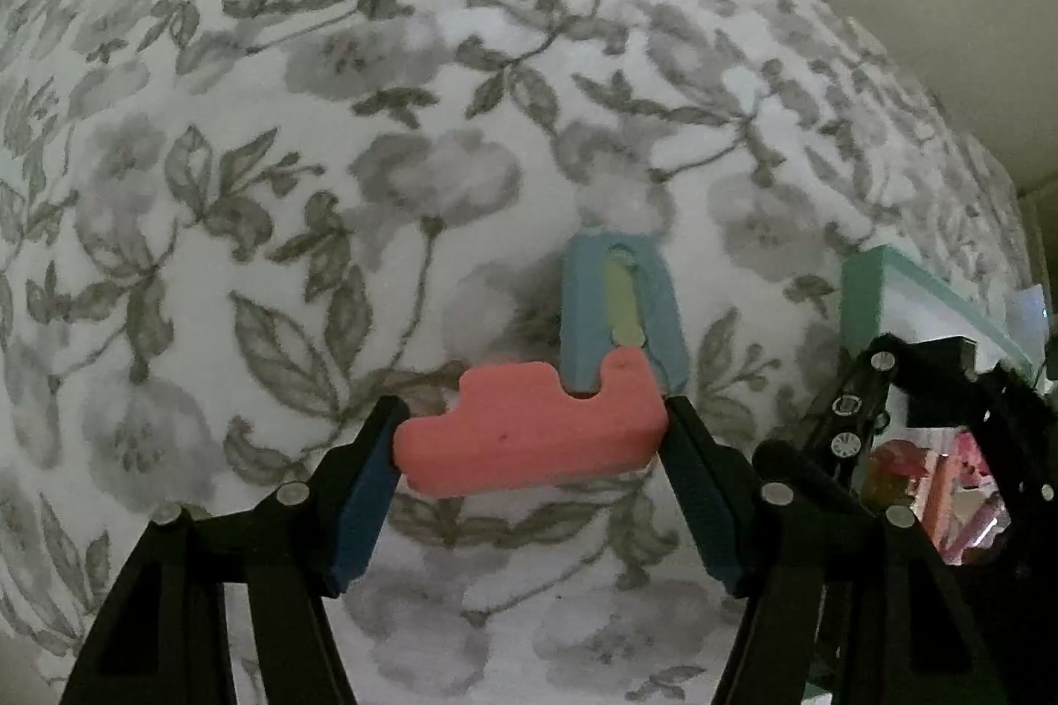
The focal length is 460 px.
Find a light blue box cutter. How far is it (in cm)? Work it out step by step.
Position in the image: (616, 294)
Opposite edges: (562, 312), (678, 314)
Size in the image = sqrt((678 - 562)^2 + (314 - 312)^2) = 116 px
Actual size: about 3.7 cm
Depth = focal length * actual size / size in the image = 460 * 3.7 / 116 = 14.7 cm
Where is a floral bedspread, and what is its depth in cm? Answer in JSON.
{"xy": [277, 146], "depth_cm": 16.3}
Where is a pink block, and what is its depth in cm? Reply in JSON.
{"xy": [513, 431], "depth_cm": 10.4}
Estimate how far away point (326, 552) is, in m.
0.063
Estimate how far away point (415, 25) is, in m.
0.184
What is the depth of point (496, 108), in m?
0.187
